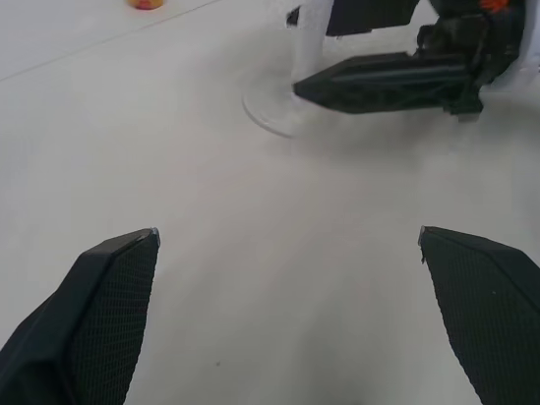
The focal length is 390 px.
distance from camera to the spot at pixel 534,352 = 0.06 m
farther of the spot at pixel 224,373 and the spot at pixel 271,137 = the spot at pixel 271,137
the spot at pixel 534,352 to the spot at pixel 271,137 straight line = 0.17 m
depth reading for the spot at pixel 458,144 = 0.23 m
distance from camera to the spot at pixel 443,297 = 0.09 m
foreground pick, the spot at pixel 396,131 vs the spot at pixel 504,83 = the spot at pixel 504,83
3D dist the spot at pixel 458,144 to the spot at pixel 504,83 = 0.05 m
